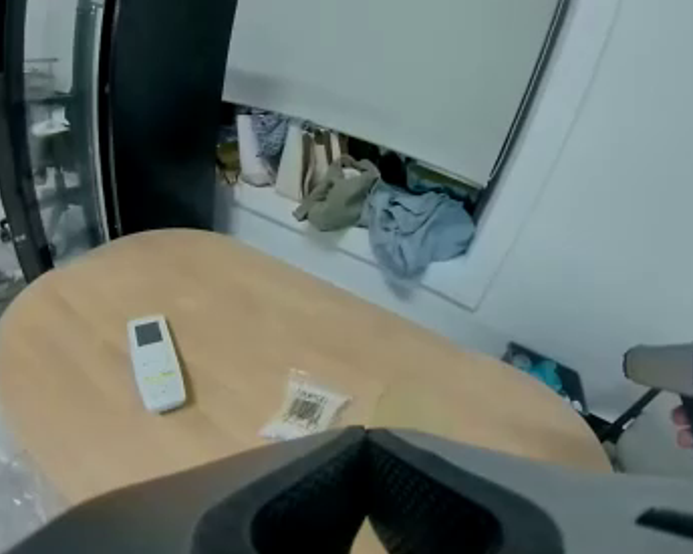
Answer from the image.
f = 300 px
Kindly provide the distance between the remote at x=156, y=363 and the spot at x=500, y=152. 103.4 centimetres
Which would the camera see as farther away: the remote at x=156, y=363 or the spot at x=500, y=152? the spot at x=500, y=152
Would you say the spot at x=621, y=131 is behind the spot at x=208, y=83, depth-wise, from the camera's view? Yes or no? no
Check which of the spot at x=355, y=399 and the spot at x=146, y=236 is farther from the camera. the spot at x=146, y=236
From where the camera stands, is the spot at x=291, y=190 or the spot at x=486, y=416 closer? the spot at x=486, y=416
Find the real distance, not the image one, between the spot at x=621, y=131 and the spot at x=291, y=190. 99.2 centimetres
